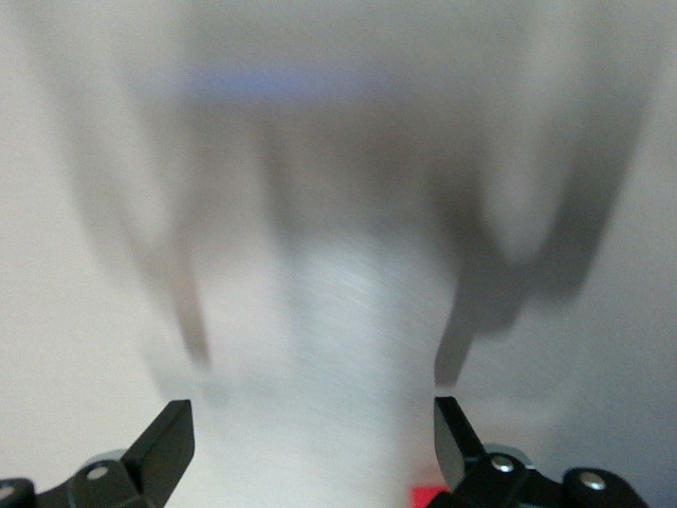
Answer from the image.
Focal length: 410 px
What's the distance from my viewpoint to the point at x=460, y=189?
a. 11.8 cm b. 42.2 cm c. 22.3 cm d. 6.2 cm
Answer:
a
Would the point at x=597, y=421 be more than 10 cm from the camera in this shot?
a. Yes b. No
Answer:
a
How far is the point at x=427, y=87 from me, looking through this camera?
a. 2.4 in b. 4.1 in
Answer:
b
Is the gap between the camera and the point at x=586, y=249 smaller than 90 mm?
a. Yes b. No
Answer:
b
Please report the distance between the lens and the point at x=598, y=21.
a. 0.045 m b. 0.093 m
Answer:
b
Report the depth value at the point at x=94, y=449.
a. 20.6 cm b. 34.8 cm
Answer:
a
